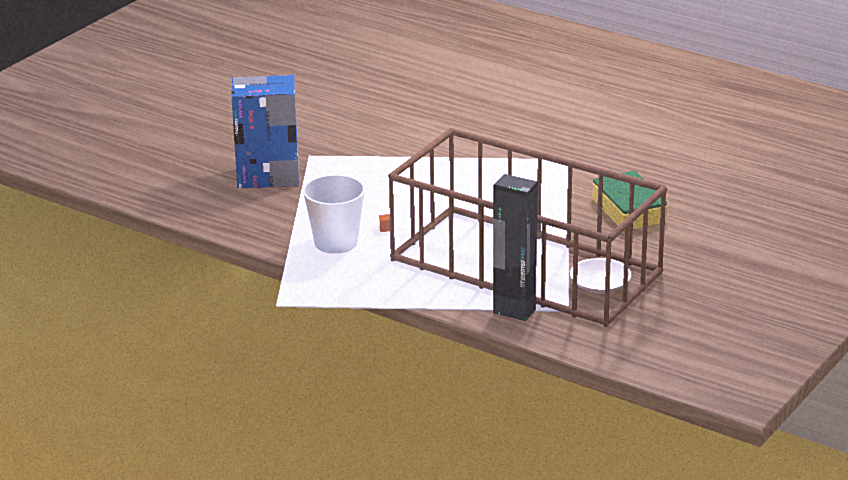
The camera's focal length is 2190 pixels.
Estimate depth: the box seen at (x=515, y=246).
9.7 feet
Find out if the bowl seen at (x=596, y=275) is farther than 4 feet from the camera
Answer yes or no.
Yes
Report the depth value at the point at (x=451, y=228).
10.0 feet
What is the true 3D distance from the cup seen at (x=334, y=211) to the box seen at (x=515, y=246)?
1.0 feet
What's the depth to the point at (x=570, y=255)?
10.4 feet
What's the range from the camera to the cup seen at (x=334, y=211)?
10.3 feet
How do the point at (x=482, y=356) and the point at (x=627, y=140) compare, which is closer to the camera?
The point at (x=627, y=140)
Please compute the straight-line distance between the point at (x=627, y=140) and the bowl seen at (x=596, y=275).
1.4 feet
